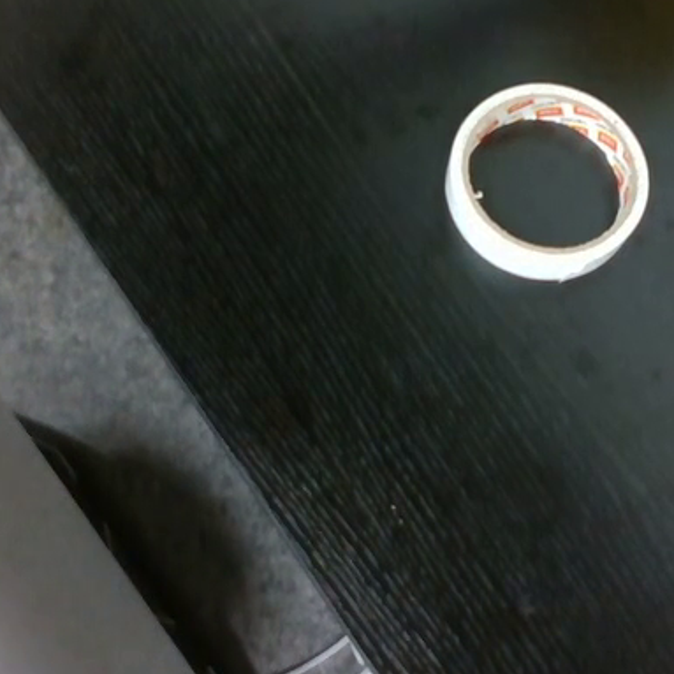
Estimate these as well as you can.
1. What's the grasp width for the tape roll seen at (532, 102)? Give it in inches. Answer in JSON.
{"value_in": 3.7}
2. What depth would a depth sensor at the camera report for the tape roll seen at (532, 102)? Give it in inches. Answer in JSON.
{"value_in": 20.3}
